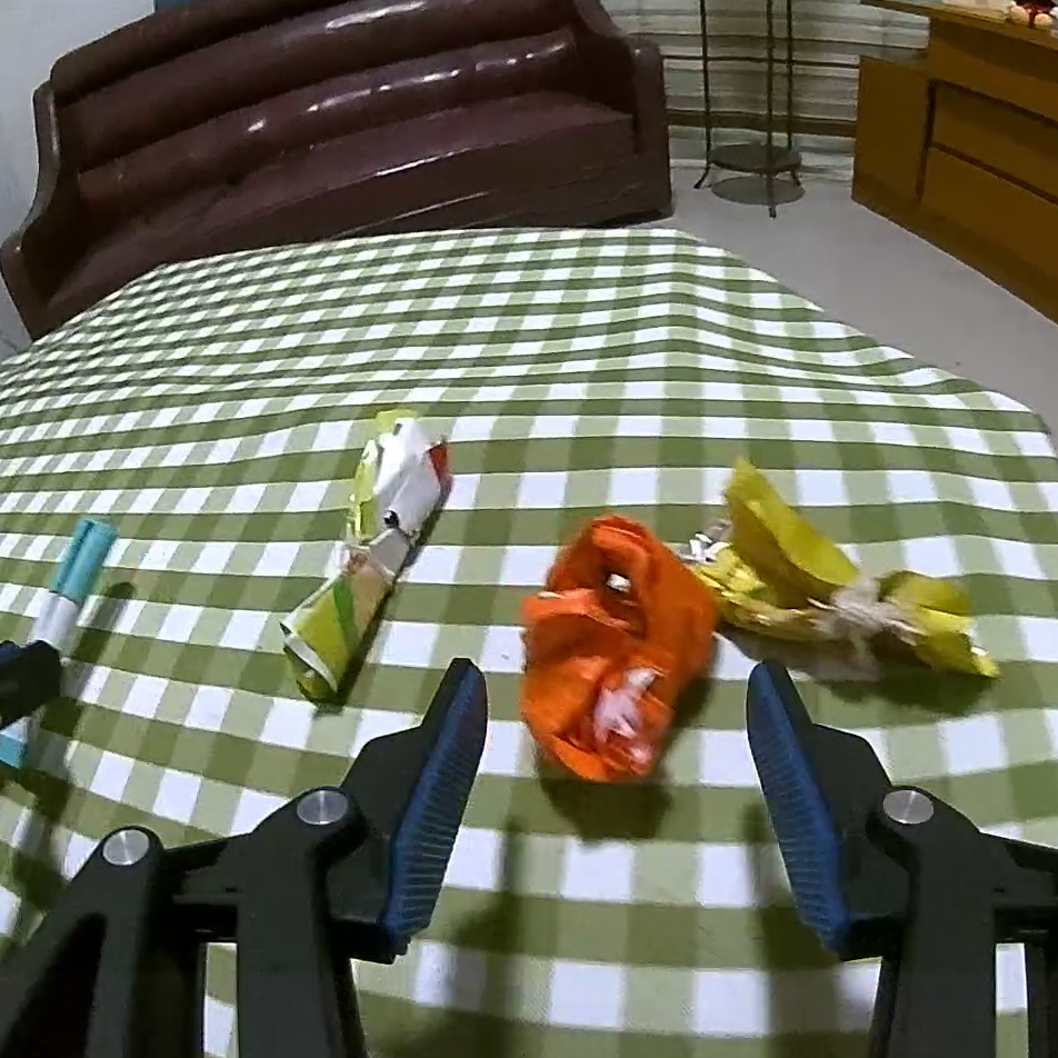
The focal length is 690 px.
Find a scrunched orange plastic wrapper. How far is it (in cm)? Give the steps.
Location: (620, 625)
Opposite edges: (553, 756), (661, 542)
Size in pixels = √((661 - 553)² + (756 - 542)²) = 240 px
Actual size ≈ 4.5 cm
Depth = focal length × actual size / size in pixels = 690 × 4.5 / 240 = 12.9 cm
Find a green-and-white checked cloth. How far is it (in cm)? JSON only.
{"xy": [615, 1031], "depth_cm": 9.3}
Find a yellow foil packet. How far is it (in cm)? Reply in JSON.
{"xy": [775, 575], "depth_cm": 14.7}
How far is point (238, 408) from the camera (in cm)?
24.2
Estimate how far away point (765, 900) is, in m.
0.108
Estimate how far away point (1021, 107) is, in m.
1.007
